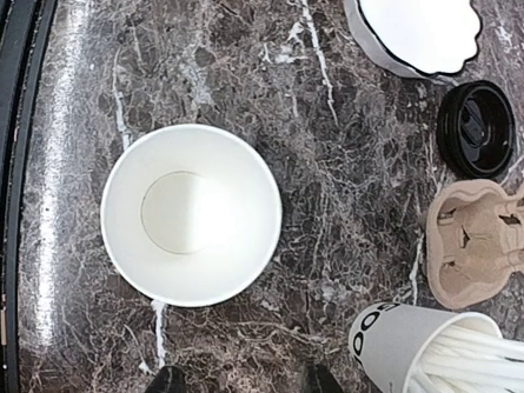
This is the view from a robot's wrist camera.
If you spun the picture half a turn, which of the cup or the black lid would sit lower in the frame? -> the black lid
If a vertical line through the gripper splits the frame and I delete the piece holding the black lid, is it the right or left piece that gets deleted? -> right
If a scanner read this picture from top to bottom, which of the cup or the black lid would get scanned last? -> the cup
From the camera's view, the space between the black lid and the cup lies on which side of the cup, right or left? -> right
